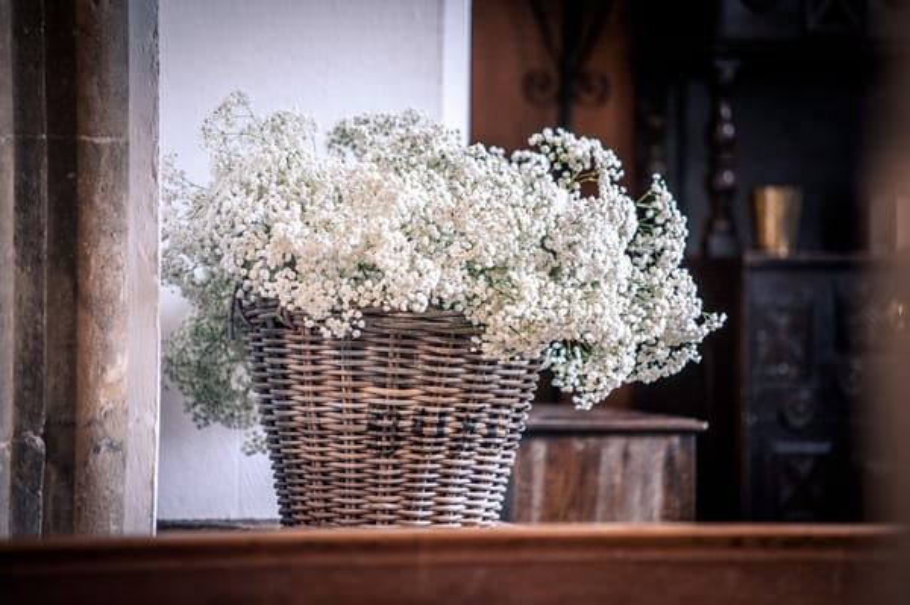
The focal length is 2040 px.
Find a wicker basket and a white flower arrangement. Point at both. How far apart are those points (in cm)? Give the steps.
Wicker basket: at (385, 419), depth ≈ 265.4 cm
White flower arrangement: at (428, 247), depth ≈ 263.7 cm
Offset across the image ≈ 22.9 cm
Depth offset = 265.4 - 263.7 = 1.7 cm
Distance = sqrt(offset across the image^2 + depth offset^2) = sqrt(22.9^2 + 1.7^2) = 23.0 cm
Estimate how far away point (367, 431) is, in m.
2.661
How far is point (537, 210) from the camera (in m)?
2.678
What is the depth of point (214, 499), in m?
3.158
